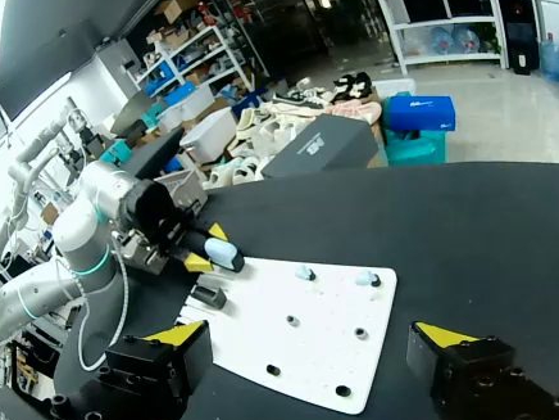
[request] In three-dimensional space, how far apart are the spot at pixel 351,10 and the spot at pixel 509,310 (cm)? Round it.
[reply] 415 centimetres.
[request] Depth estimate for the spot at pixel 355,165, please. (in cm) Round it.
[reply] 80 centimetres.
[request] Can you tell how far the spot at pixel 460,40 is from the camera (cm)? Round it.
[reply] 195 centimetres.
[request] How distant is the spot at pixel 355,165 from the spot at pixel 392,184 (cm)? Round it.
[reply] 45 centimetres.
